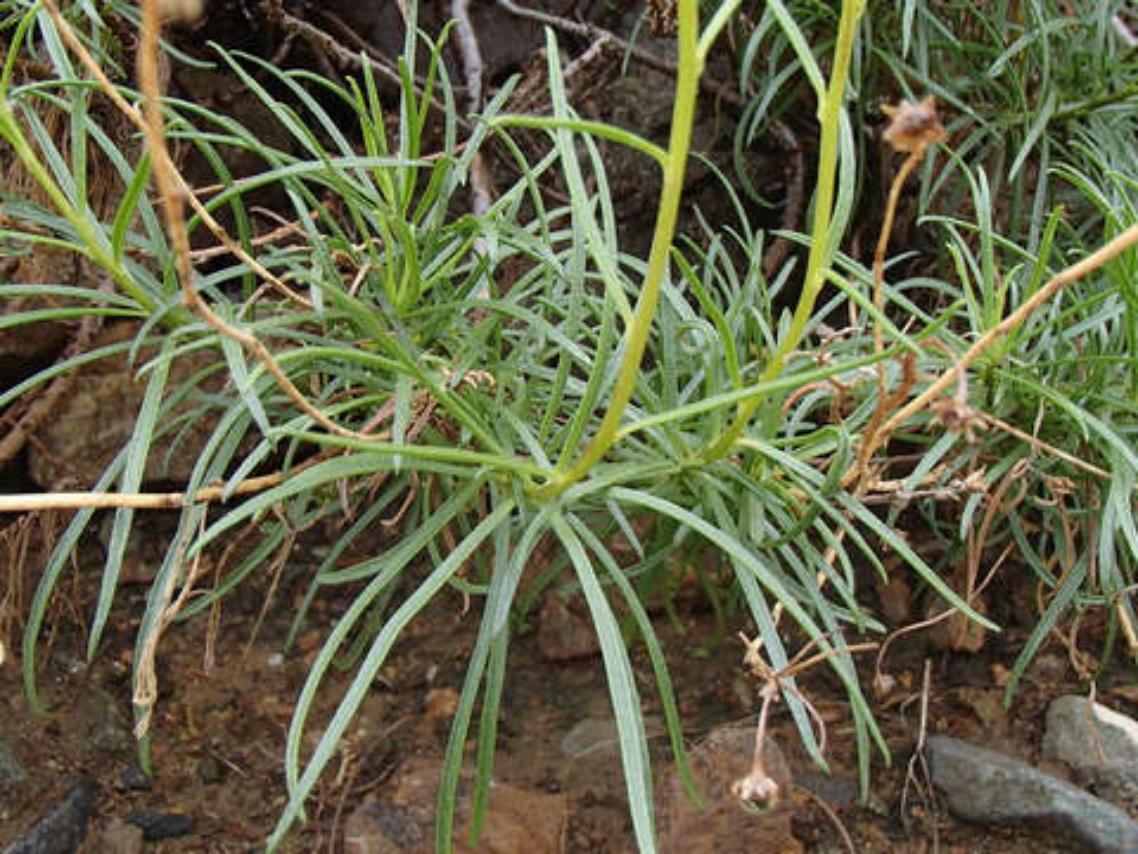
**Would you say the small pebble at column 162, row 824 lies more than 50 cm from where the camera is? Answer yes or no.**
no

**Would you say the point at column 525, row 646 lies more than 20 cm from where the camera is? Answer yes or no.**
yes

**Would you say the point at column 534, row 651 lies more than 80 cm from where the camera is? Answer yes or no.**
no

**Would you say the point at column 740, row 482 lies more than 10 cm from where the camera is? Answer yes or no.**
yes

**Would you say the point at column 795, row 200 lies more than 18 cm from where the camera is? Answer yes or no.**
yes

